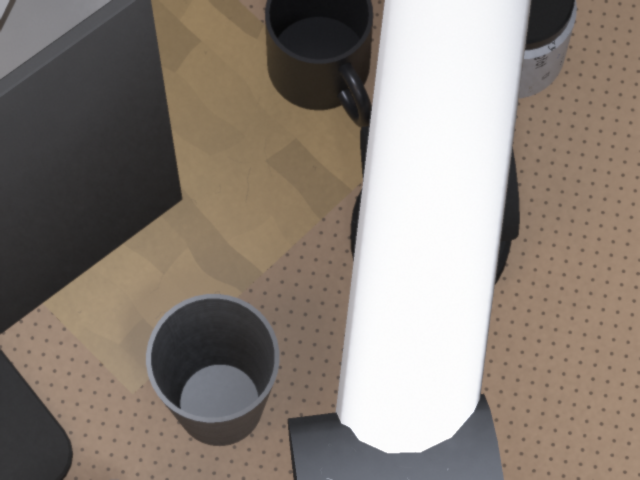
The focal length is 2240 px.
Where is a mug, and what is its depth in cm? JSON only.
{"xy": [321, 40], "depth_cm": 158.0}
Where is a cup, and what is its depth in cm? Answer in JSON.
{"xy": [214, 366], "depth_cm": 150.2}
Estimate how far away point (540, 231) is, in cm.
153.9
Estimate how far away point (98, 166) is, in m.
1.307
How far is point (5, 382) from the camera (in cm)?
149.2
